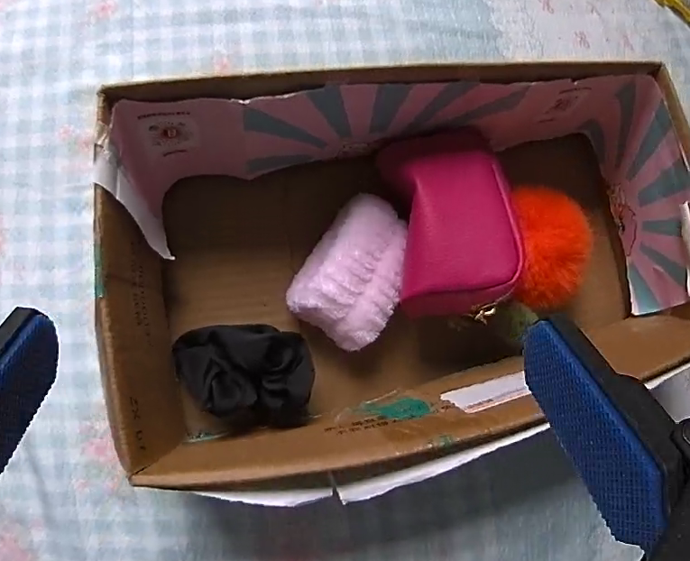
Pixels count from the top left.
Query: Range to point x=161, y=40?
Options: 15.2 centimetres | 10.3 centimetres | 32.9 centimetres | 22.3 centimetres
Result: 32.9 centimetres
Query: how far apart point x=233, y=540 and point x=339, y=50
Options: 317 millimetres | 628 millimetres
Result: 317 millimetres
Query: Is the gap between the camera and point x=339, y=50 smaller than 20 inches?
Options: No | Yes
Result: Yes
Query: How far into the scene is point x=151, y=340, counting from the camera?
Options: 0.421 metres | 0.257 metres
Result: 0.257 metres
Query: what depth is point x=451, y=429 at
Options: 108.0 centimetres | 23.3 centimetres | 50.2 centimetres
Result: 23.3 centimetres
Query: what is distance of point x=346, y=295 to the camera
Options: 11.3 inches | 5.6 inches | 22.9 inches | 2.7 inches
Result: 11.3 inches
